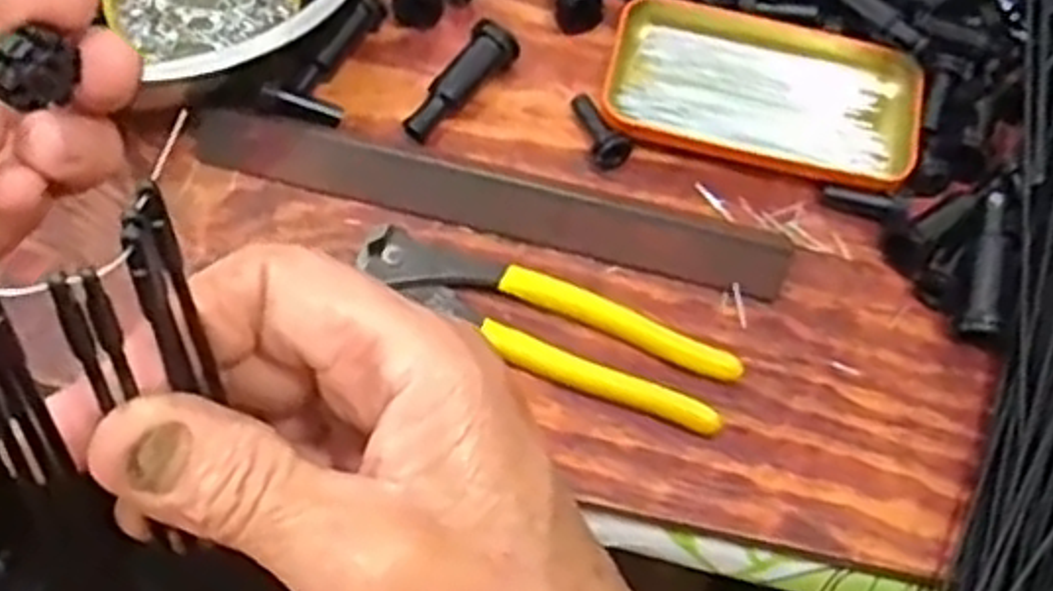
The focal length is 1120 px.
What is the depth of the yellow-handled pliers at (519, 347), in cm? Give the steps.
Edge pixels: (369, 238), (732, 382)
Real span across the line of sight: about 16.4 cm
Span in the image = sqrt((732 - 369)^2 + (382 - 238)^2) = 391 px
Depth = focal length * real span / span in the image = 1120 * 16.4 / 391 = 47.0 cm
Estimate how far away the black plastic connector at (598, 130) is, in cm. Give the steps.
Edge pixels: (570, 101), (627, 160)
Real span across the line of sight: about 3.7 cm
Span in the image = sqrt((627 - 570)^2 + (160 - 101)^2) = 82 px
Depth = focal length * real span / span in the image = 1120 * 3.7 / 82 = 50.5 cm
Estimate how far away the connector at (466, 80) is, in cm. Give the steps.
Edge pixels: (505, 28), (420, 143)
Real span across the line of sight: about 6.6 cm
Span in the image = sqrt((505 - 420)^2 + (143 - 28)^2) = 143 px
Depth = focal length * real span / span in the image = 1120 * 6.6 / 143 = 51.7 cm
